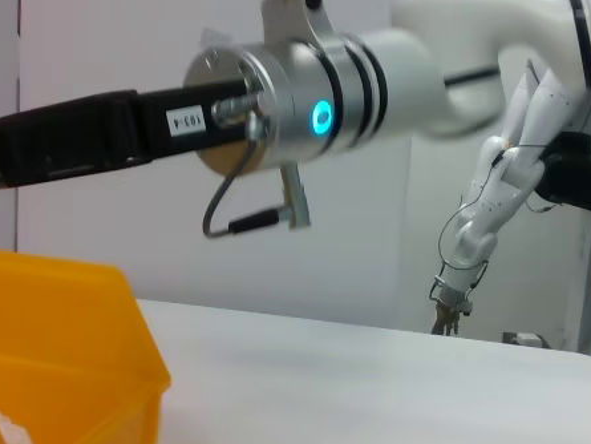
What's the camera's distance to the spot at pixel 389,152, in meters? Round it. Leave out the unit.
0.80

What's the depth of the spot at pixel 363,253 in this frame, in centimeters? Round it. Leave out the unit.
82

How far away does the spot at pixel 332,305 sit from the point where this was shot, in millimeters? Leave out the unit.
834

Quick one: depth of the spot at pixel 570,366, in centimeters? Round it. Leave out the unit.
72

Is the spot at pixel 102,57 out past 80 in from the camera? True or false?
False.

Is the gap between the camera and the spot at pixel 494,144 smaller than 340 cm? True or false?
True.

